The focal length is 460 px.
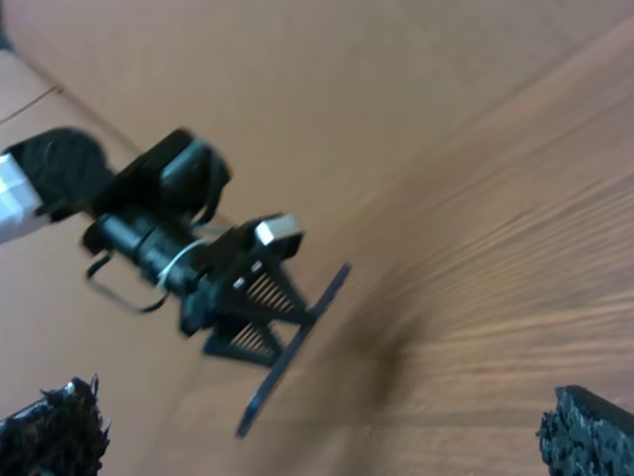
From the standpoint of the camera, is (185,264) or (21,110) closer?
(185,264)

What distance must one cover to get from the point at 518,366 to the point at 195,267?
0.784 ft

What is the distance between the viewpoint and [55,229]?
3.220 feet

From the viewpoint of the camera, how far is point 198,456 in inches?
26.64

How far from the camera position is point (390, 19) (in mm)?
597

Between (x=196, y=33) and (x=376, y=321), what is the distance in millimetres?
562

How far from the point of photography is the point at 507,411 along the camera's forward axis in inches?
11.39

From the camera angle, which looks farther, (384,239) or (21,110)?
(21,110)

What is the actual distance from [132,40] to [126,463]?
813 mm

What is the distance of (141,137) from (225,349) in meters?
0.790

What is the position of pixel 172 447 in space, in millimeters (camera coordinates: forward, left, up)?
(806, 252, -366)

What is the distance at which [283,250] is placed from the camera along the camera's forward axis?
434 mm

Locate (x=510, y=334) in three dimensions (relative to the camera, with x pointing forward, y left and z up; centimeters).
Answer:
(32.8, -14.1, -7.0)

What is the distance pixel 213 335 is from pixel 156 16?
60.7cm

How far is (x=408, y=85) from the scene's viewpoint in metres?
0.655

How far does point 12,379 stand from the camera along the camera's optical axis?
2.842 ft

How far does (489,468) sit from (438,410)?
0.221 ft

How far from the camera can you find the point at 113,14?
80.5 centimetres

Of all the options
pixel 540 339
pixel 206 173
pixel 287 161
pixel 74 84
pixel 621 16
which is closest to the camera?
pixel 540 339

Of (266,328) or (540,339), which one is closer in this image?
(540,339)

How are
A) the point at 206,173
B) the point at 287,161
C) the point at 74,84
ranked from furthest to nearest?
the point at 74,84 > the point at 287,161 > the point at 206,173

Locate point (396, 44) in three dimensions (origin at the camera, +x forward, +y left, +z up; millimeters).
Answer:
(618, -108, 263)

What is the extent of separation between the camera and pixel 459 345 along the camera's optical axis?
0.365 meters
